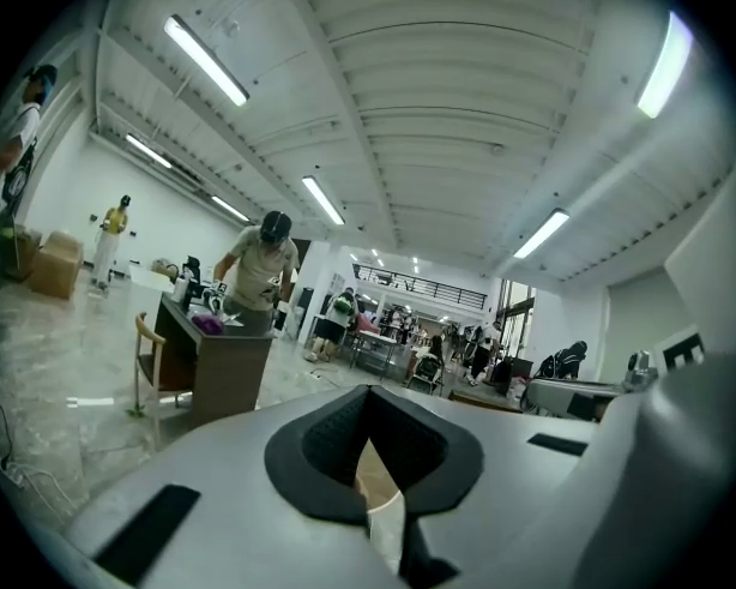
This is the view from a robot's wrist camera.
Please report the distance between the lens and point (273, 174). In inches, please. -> 99 in
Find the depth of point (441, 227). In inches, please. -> 111 in
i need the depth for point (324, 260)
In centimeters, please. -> 419 cm
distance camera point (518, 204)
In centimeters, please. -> 169 cm
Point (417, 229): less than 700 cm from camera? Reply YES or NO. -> YES
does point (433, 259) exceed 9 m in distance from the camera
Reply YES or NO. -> NO
